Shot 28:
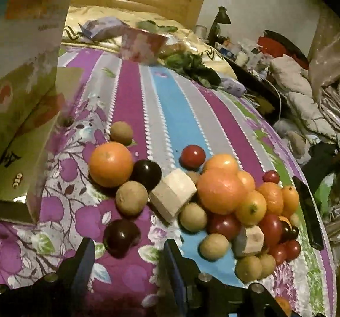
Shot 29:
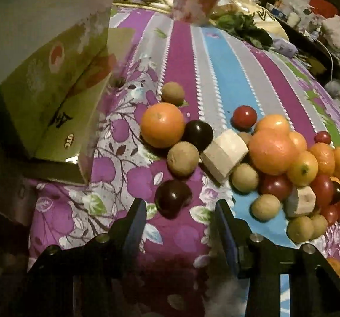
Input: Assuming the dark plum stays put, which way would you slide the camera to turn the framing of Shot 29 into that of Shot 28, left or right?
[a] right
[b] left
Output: [a] right
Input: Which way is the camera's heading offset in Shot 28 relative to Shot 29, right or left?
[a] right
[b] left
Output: [a] right
